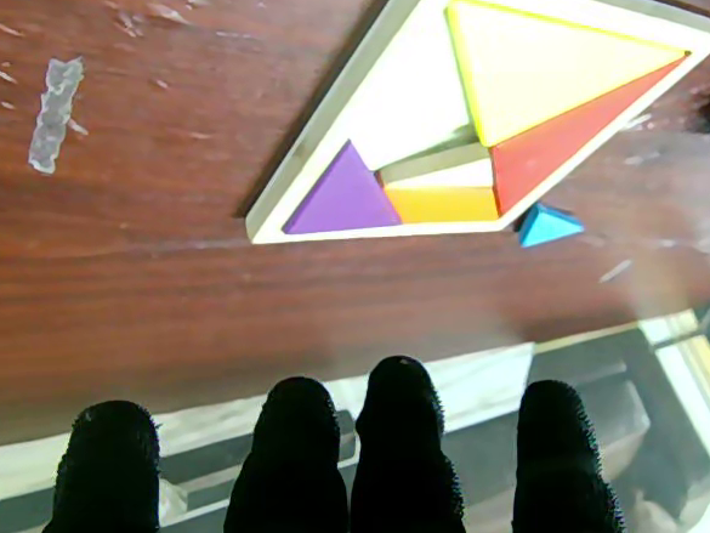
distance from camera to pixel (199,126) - 9.4 inches
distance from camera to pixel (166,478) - 22.0 inches
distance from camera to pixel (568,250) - 20.3 inches
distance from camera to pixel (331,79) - 9.3 inches
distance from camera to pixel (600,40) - 9.8 inches
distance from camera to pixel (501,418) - 30.7 inches
